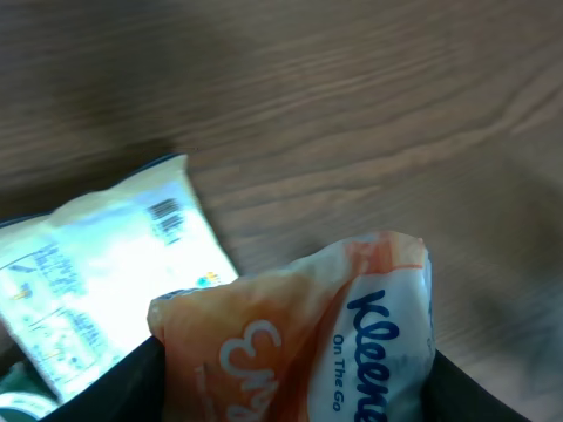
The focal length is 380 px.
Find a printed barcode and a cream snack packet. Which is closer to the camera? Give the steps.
Printed barcode: pixel (165, 210), depth ~ 20.9 cm
Cream snack packet: pixel (69, 267), depth ~ 18.3 cm
Compare the depths: 18.3 < 20.9
Answer: cream snack packet
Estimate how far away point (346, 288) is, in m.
0.07
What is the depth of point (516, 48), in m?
0.34
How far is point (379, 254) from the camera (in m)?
0.07
